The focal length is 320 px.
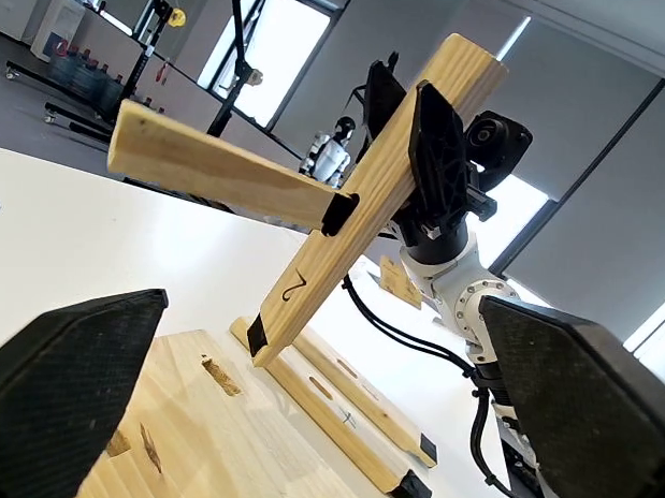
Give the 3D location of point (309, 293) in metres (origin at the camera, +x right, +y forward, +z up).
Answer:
(-0.015, 0.214, -0.030)

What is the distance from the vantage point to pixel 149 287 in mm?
337

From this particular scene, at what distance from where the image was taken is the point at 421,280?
1.016ft

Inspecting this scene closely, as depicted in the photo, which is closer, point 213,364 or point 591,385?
point 591,385

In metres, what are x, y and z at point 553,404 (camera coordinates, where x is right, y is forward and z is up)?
(0.045, 0.065, -0.032)

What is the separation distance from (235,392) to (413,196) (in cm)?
18.2

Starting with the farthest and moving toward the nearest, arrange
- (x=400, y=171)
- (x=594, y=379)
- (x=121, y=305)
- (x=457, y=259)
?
1. (x=457, y=259)
2. (x=400, y=171)
3. (x=121, y=305)
4. (x=594, y=379)

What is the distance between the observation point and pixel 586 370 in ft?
0.186

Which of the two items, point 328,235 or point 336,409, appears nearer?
point 328,235

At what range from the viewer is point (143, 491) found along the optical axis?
141mm

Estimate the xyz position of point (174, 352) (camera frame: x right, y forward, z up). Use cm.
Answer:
(-11.2, 22.7, -7.4)

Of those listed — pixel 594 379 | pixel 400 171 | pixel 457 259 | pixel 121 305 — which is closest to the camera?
pixel 594 379

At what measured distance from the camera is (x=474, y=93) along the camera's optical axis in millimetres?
188

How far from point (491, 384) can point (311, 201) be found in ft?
0.792

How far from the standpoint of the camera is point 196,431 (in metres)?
0.182

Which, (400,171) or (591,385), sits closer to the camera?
(591,385)

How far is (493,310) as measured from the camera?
88 mm

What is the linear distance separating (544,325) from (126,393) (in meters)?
0.097

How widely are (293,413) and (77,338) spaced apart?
10.78 inches

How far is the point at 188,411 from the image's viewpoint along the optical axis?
0.626 ft

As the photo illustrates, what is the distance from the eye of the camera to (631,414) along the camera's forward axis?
0.156 ft

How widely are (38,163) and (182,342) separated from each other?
35.4cm

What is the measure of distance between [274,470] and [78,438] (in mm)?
164
